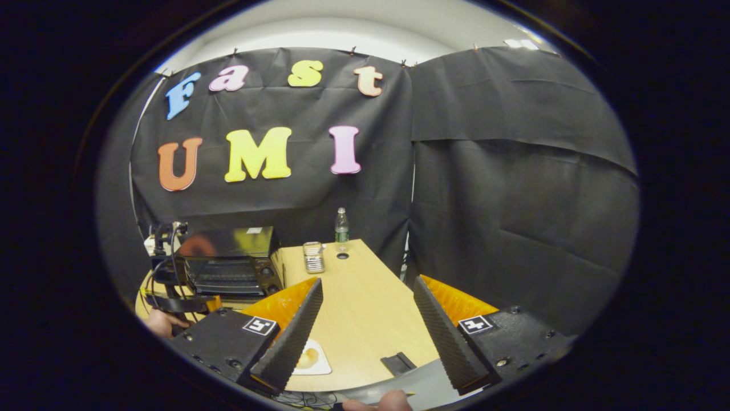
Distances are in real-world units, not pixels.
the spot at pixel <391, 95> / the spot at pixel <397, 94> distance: 75 mm
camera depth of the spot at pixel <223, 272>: 446 mm
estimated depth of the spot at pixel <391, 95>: 1008 mm
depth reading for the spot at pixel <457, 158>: 860 mm
